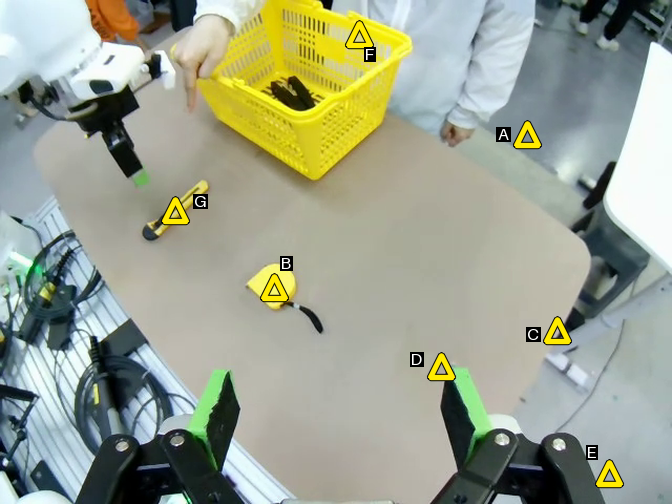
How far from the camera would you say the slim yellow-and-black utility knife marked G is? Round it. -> 24 inches
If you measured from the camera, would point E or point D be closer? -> point D
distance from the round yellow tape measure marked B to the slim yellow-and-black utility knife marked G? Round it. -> 9 inches
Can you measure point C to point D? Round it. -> 8 inches
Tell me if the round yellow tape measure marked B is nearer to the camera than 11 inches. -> no
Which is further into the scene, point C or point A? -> point A
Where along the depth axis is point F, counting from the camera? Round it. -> 22 inches
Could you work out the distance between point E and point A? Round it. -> 70 inches
